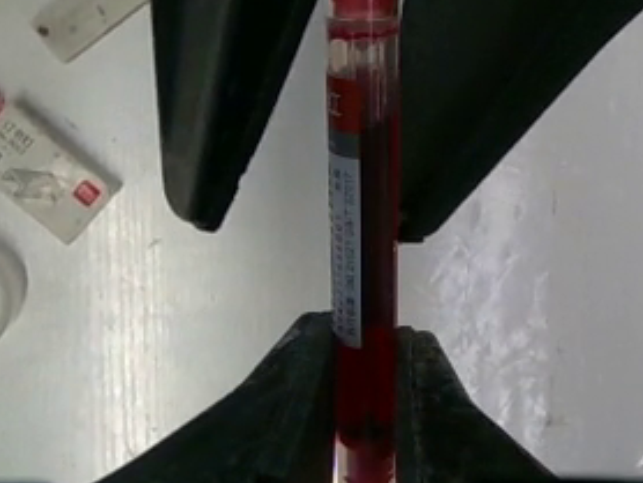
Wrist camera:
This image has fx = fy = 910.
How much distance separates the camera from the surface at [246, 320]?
Around 401 mm

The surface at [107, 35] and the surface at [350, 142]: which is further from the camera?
The surface at [107, 35]

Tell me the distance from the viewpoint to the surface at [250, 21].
Around 95 mm

